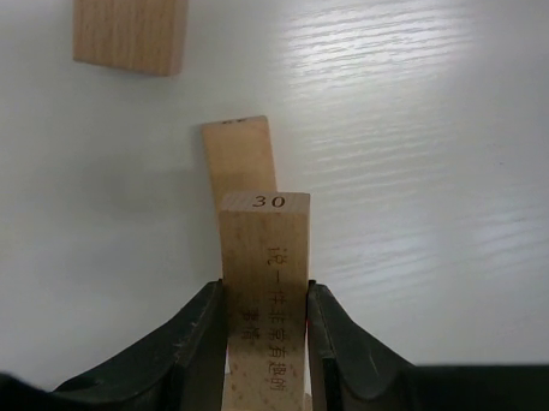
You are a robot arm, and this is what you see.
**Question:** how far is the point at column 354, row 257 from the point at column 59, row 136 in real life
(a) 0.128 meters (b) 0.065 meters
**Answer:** (a)

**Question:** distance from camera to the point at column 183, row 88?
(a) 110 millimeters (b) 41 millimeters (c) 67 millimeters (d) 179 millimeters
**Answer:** (d)

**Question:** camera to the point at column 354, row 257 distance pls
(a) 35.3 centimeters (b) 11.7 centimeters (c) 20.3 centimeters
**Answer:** (c)

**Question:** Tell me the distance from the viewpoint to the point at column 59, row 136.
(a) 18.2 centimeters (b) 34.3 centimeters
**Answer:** (a)

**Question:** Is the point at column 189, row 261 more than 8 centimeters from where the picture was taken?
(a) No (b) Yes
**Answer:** (b)

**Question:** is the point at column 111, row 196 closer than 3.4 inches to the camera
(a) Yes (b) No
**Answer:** (b)

